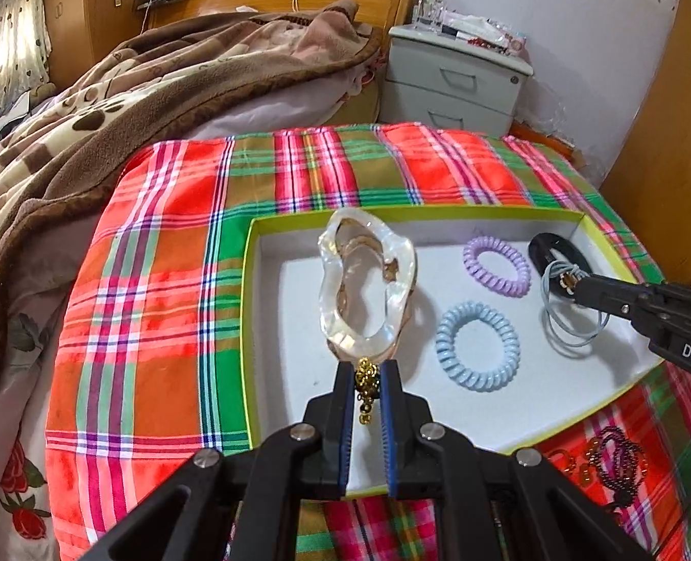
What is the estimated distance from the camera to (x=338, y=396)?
0.307ft

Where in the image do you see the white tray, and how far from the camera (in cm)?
(288, 296), 18.4 cm

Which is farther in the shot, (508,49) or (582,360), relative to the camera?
(508,49)

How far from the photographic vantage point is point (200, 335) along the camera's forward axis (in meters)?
0.165

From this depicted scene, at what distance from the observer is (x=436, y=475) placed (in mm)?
62

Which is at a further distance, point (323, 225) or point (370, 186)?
point (370, 186)

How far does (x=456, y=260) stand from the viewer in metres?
0.210

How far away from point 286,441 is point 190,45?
1160 millimetres

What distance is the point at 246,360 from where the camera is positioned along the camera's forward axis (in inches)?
5.04

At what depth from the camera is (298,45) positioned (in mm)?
692

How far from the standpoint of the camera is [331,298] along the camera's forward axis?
14.3cm

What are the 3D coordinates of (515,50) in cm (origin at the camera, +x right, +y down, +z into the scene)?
(56.0, -79.9, 74.0)

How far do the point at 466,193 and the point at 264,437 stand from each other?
0.250 metres

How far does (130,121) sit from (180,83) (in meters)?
0.110

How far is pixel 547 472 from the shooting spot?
0.052 metres

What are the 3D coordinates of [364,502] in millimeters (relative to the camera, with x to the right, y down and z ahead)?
(7, 102, 118)

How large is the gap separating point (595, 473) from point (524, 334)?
0.354 feet
